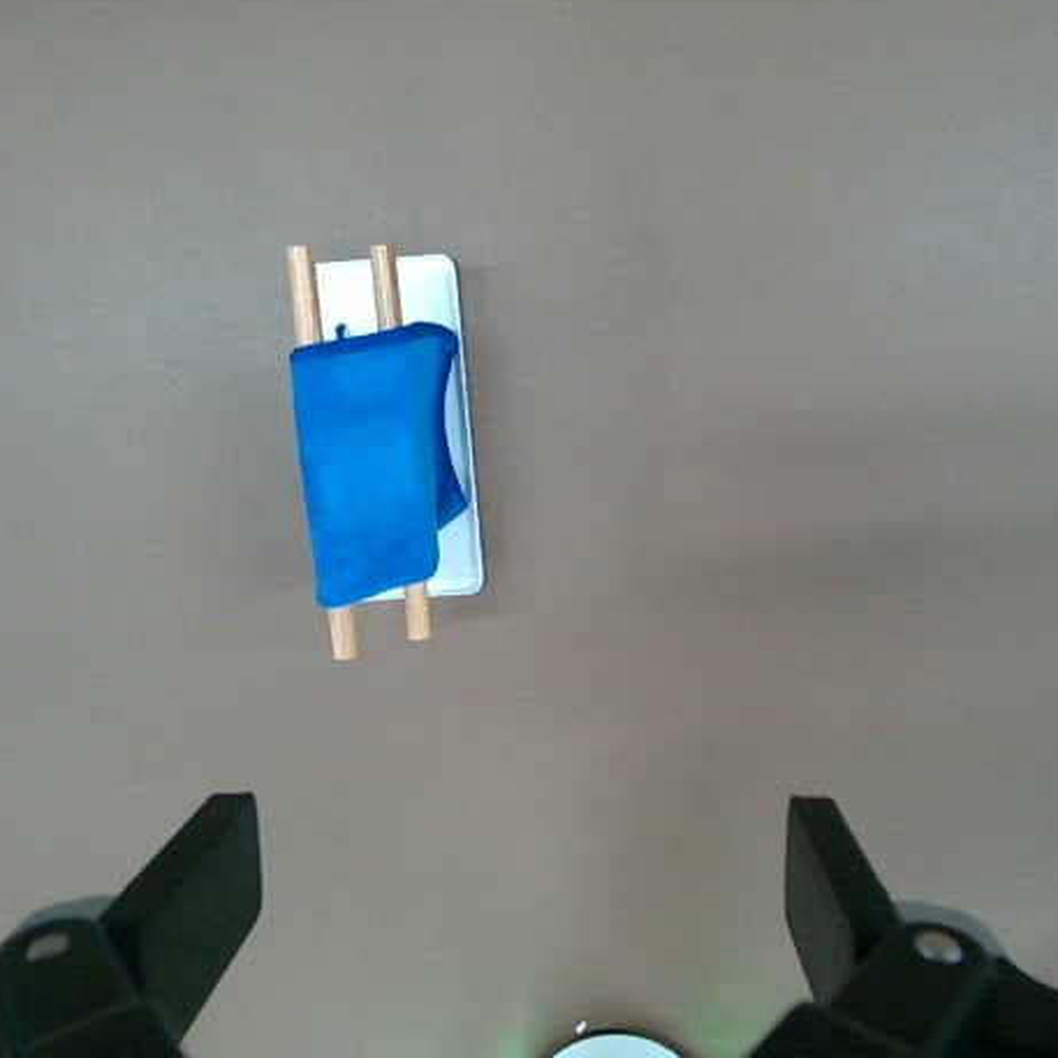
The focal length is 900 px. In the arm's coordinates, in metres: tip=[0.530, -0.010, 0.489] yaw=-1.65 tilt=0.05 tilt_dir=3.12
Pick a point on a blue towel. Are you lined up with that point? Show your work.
Blue towel: at (383, 489)
Going straight down, the gripper lands at: (563, 505)
Gap right in the image ~ -0.104 m
Gap up in the image ~ 0.028 m
Image right, in the arm's axes = (cos(yaw), sin(yaw)) = (cos(-1.65), sin(-1.65)) = (-0.079, -0.997)
Image up, in the arm's axes = (-sin(yaw), cos(yaw)) = (0.997, -0.079)
Move = gap right * image right + gap up * image up = -0.104 * (-0.079, -0.997) + 0.028 * (0.997, -0.079) = (0.036, 0.101) m
Target = tip + move = (0.530, -0.010) + (0.036, 0.101) = (0.566, 0.091) m
Length of the move = sqrt(0.036**2 + 0.101**2) = 0.107 m
Lined up (within 0.02 m)? 0.107 >= 0.02, so no
